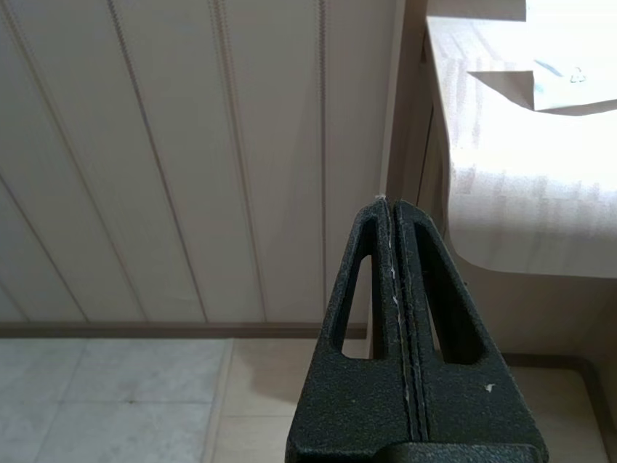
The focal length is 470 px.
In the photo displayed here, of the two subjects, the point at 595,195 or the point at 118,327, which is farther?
the point at 118,327

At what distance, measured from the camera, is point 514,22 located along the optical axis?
0.351 meters

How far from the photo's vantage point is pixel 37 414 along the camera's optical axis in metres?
1.088

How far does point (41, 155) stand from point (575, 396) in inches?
45.37

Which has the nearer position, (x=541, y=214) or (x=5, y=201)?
(x=541, y=214)

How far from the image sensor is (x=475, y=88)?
0.286 metres

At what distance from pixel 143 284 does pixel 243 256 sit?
236 mm

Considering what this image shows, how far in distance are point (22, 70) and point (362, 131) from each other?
0.463m

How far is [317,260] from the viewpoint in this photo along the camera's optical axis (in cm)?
94.2

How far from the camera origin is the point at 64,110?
0.699 m

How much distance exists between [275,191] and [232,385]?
0.520 meters

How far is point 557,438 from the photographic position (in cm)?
95.2

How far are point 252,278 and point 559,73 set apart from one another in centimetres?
80.1

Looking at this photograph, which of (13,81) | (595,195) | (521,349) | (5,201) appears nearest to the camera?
(595,195)

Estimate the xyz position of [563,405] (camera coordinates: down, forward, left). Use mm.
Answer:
(391, 1000, -572)

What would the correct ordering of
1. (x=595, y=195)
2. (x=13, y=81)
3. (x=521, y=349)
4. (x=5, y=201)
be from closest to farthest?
(x=595, y=195) → (x=13, y=81) → (x=5, y=201) → (x=521, y=349)

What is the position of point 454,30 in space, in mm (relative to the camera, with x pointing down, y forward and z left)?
(-152, 349, -112)

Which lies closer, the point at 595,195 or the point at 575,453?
the point at 595,195

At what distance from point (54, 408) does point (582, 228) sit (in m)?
1.172

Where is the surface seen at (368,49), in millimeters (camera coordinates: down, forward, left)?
(-233, 599, -79)

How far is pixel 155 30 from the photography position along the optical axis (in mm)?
600

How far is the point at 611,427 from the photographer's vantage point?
3.131 feet

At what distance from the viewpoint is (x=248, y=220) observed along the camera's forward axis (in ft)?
2.835
